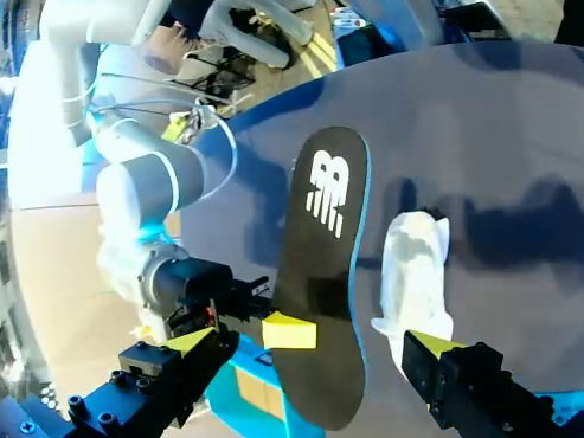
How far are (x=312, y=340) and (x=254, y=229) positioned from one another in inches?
19.30

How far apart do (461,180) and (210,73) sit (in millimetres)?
2020

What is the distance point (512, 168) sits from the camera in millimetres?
270

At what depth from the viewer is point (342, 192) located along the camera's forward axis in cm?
16.1

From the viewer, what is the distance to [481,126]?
30.1cm

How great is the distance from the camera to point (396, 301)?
334mm

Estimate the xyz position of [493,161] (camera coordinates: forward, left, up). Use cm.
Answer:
(29.2, -31.1, 9.9)

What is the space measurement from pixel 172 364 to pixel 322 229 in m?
0.125

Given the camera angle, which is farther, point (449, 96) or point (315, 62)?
point (315, 62)

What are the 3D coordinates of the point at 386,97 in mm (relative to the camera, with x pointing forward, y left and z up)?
(410, -173, 233)

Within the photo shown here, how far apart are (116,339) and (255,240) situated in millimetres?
2245

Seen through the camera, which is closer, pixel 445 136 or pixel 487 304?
pixel 487 304

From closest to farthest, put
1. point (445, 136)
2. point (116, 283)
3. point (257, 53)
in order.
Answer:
point (116, 283) → point (445, 136) → point (257, 53)

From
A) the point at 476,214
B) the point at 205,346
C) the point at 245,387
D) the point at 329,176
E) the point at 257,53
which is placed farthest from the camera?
the point at 257,53

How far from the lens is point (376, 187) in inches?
16.94

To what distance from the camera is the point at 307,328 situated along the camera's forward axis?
0.171 meters

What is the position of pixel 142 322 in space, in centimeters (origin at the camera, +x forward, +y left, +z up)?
(158.6, 118.6, -77.3)

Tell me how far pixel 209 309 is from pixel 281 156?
44.1 centimetres

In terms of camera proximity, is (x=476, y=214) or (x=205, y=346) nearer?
(x=205, y=346)

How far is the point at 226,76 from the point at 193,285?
7.276ft

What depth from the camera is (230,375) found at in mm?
713

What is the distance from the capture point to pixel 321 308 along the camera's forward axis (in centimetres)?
16.7

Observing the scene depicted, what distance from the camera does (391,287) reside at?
33.5 centimetres
